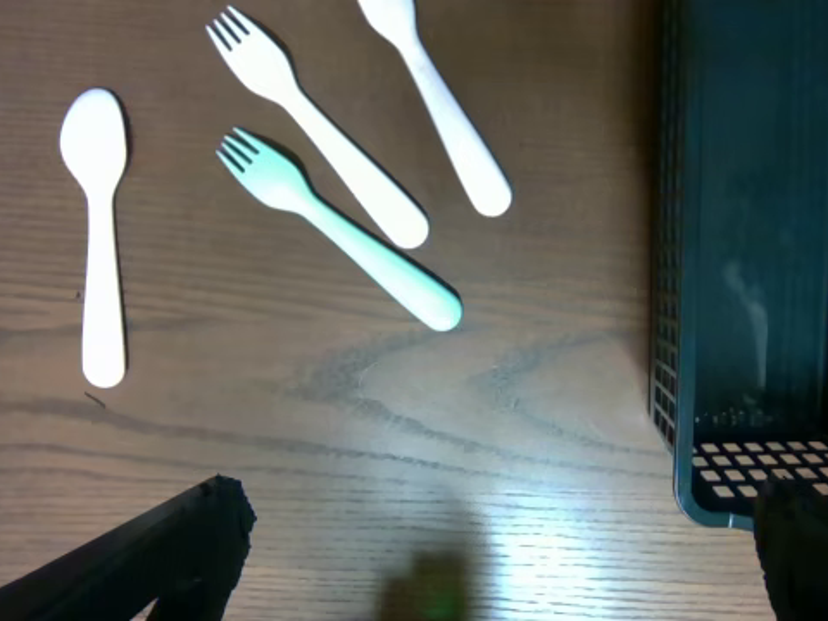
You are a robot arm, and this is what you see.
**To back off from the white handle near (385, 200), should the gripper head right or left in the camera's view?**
Right.

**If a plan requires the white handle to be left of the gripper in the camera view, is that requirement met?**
Yes.

